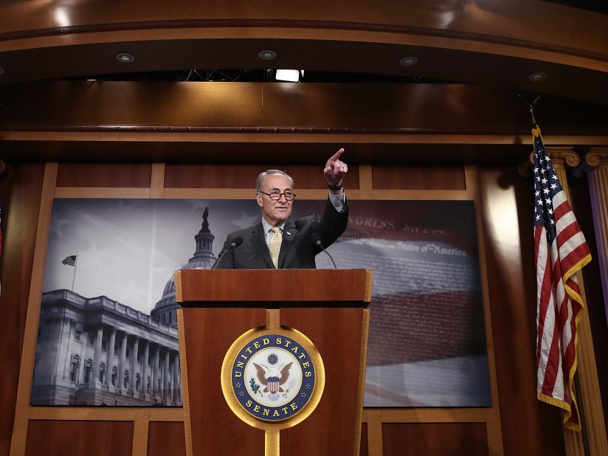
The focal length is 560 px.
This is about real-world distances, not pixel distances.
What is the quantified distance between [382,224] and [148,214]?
189 centimetres

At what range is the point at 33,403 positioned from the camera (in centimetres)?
402

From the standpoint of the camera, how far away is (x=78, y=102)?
4419 mm

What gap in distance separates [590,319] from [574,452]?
3.41 feet

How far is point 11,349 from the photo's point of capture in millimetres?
4154

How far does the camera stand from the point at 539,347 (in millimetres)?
4030

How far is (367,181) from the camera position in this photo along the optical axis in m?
4.71

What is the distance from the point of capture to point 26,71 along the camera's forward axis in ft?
12.5

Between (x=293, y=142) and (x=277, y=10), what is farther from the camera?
(x=293, y=142)

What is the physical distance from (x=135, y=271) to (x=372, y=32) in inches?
97.7

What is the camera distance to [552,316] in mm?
4028

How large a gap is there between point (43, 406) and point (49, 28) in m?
2.63

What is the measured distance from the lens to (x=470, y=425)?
4.19 meters

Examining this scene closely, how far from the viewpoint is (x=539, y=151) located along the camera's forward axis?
4386mm

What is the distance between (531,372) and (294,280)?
10.3 feet

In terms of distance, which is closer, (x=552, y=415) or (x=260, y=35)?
(x=260, y=35)

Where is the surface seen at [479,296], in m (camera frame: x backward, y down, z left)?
(-4.46, 0.54, -1.36)

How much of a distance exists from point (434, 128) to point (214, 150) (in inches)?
68.6

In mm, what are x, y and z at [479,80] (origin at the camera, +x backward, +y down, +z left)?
(-4076, -1052, -1244)

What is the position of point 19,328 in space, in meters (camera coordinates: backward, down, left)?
(-4.21, 0.77, 2.17)
